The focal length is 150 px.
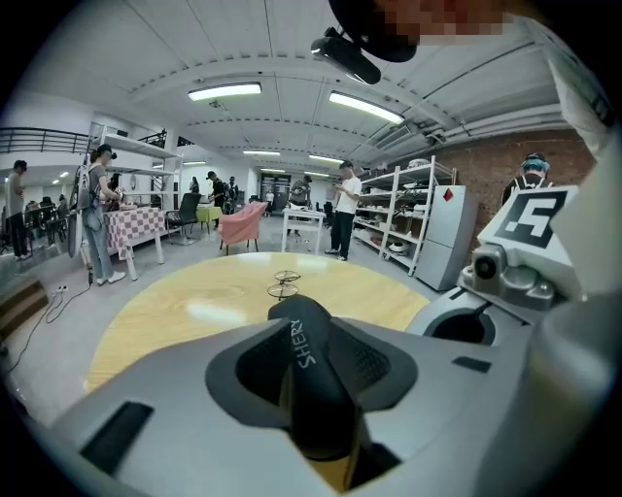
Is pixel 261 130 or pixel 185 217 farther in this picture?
pixel 261 130

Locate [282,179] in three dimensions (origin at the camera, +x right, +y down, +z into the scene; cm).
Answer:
(-106.2, -268.1, 532.1)

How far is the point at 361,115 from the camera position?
7.562 ft

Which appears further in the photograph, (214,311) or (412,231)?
(412,231)

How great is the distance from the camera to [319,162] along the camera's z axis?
5.052 m

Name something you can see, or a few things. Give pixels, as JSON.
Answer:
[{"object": "case", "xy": [312, 369]}]

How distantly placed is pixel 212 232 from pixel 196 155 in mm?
3915

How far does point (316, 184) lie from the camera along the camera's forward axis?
5594 millimetres

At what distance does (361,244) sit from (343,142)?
3.058m

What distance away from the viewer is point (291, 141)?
405.5 cm

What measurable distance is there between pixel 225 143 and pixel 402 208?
5.732 meters

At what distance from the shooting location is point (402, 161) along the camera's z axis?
3.224 metres

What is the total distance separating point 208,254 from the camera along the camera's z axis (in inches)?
84.06

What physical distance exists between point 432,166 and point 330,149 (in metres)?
3.669

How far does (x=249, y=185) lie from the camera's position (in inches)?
200.68

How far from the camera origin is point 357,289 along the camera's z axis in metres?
0.325

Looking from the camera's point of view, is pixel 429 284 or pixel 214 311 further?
pixel 429 284

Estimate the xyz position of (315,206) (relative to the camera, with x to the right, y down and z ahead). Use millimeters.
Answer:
(224, -1743, 5929)
